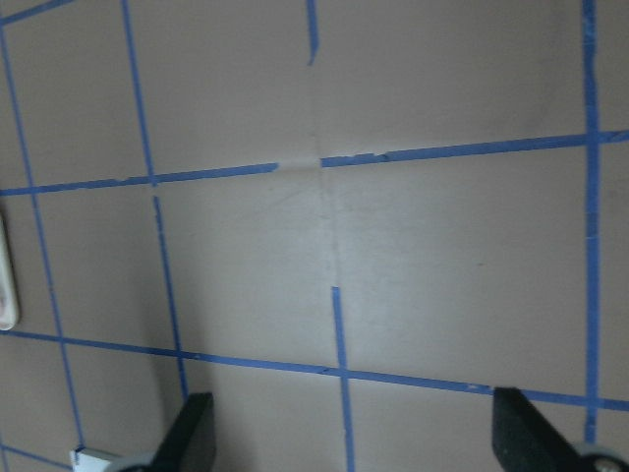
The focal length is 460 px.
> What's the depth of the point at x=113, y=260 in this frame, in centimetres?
The camera is 64.1 centimetres from the point at x=113, y=260.
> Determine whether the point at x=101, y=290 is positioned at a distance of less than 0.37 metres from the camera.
no
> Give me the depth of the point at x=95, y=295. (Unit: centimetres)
Approximately 67.0 centimetres.
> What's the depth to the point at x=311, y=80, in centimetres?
Roughly 47.3 centimetres.
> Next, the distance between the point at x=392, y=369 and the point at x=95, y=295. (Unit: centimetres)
Somewhere around 44.6 centimetres.
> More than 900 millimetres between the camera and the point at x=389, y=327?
no
